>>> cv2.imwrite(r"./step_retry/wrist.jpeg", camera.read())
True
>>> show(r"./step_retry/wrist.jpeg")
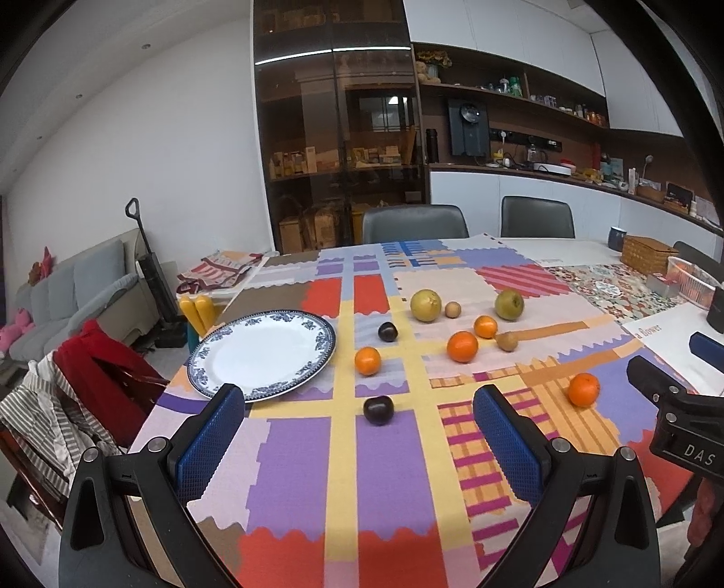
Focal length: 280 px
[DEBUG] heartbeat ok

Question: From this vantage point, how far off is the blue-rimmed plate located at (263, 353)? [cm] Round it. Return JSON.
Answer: {"result_cm": 37}

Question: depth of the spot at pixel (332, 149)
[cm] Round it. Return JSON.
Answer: {"result_cm": 129}

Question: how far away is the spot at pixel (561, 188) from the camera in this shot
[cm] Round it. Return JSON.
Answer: {"result_cm": 120}

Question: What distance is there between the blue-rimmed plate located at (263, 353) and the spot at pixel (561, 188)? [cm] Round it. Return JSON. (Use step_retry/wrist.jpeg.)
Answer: {"result_cm": 173}

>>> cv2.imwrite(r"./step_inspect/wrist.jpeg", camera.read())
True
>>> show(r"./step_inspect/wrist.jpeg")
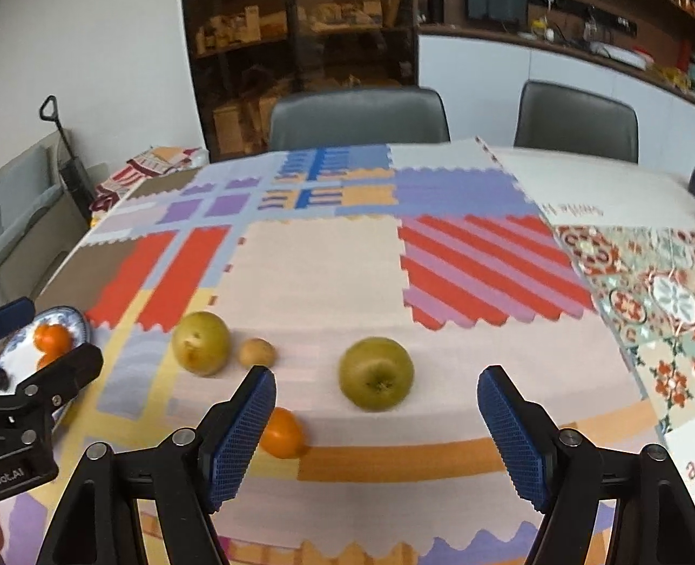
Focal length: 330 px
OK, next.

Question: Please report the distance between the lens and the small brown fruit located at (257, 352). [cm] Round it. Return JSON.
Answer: {"result_cm": 23}

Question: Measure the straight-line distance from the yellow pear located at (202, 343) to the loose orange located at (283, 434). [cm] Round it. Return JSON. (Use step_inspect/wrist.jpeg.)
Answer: {"result_cm": 9}

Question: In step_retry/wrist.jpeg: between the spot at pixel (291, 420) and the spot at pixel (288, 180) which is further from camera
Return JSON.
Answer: {"result": "spot at pixel (288, 180)"}

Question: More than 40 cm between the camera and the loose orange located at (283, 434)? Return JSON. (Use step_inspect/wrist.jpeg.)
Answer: {"result": false}

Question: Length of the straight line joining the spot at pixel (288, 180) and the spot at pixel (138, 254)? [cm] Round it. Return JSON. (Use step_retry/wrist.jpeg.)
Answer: {"result_cm": 127}

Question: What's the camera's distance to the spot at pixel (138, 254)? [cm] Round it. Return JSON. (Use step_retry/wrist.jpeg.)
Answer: {"result_cm": 153}

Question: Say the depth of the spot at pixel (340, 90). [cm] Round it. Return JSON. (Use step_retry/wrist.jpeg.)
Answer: {"result_cm": 109}

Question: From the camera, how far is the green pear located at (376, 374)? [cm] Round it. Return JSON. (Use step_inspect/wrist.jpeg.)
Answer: {"result_cm": 19}

